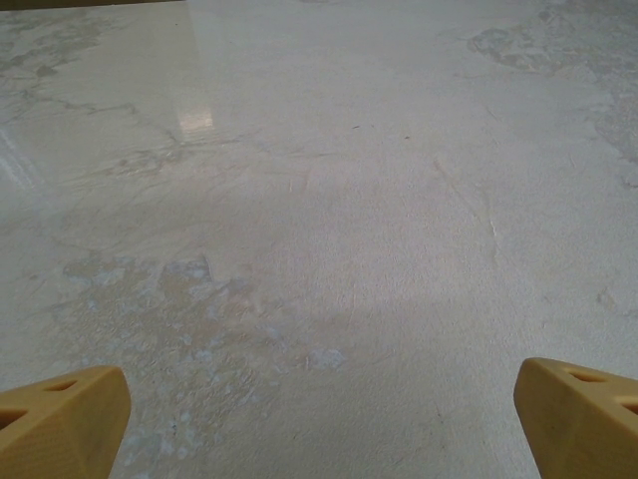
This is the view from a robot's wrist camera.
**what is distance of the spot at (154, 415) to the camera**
around 15.1 cm

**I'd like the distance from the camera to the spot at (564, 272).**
around 19.2 cm

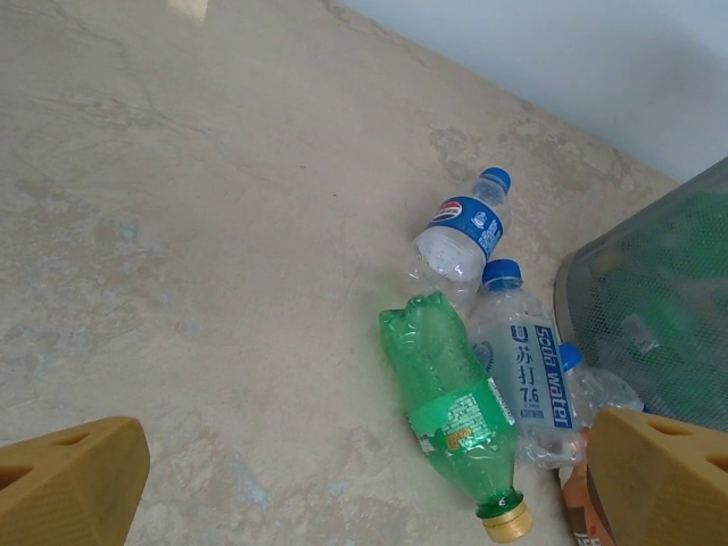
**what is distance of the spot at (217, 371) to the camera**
around 27.3 cm

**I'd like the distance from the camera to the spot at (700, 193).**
around 34.3 cm

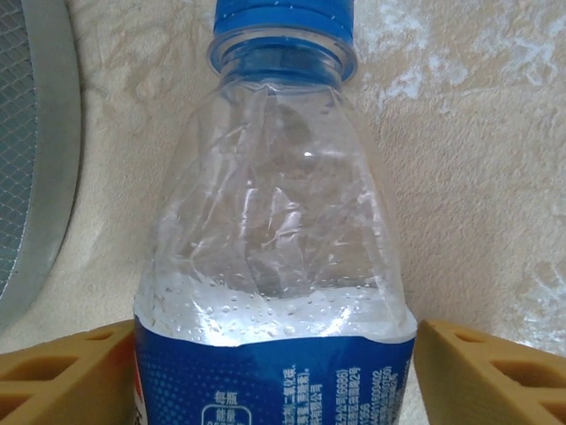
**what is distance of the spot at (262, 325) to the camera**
around 6.3 cm

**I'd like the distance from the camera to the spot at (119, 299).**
around 11.7 cm

